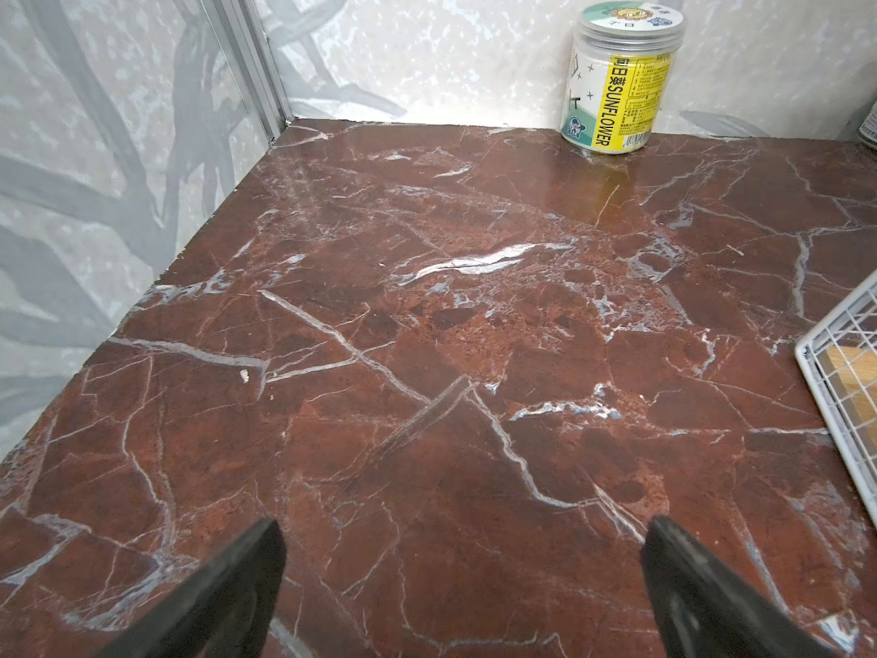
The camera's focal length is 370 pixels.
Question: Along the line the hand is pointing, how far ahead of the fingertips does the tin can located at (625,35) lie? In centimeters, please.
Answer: 27.1 centimeters

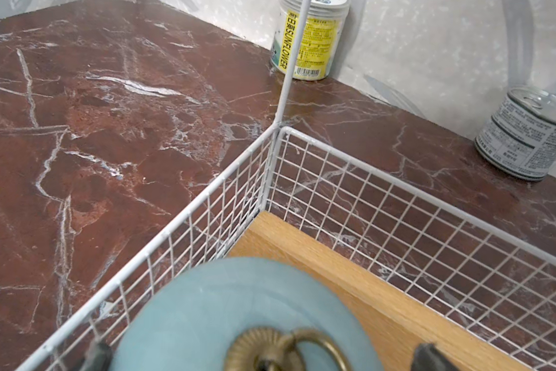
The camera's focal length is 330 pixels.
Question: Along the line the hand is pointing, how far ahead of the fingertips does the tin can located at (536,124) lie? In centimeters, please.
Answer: 24.0 centimeters

